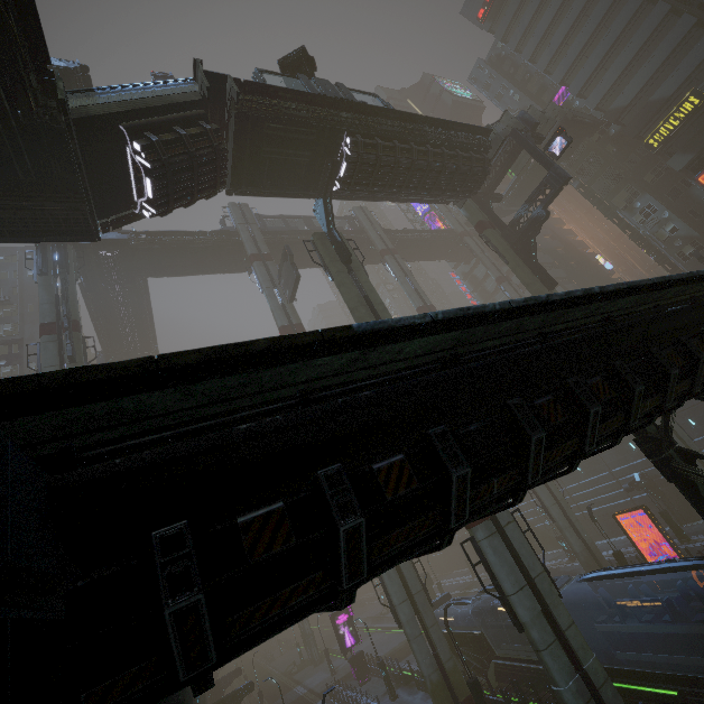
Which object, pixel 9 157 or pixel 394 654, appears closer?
pixel 9 157

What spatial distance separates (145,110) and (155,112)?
47 cm

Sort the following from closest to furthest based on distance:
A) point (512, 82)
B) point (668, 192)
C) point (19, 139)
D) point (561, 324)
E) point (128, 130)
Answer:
point (561, 324)
point (19, 139)
point (128, 130)
point (668, 192)
point (512, 82)

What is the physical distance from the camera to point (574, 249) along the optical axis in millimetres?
57984

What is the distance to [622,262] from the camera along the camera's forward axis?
71.0 m

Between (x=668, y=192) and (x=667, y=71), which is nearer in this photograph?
(x=667, y=71)

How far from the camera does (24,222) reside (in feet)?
45.1

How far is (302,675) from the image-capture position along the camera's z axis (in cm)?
4509

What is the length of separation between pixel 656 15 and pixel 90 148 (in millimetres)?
51465

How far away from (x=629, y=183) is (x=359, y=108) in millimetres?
37154

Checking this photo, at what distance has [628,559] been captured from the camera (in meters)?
30.4

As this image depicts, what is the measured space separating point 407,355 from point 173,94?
17931 mm

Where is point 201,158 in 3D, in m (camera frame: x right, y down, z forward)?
(-6.61, -8.49, 15.78)

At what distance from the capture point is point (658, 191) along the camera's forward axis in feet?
129

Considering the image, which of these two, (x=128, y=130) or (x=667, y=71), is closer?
(x=128, y=130)

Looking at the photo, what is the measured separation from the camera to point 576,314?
19.8ft

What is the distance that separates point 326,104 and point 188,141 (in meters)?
8.06

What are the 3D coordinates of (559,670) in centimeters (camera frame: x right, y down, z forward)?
(725, 1110, 1243)

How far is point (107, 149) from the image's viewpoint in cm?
1409

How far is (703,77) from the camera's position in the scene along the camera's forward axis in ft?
109

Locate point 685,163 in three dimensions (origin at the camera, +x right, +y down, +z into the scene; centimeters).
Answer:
(3247, -1841, 3499)

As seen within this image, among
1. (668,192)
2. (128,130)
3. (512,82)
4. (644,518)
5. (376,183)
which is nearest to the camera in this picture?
(128,130)

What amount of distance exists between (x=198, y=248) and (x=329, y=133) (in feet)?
72.4
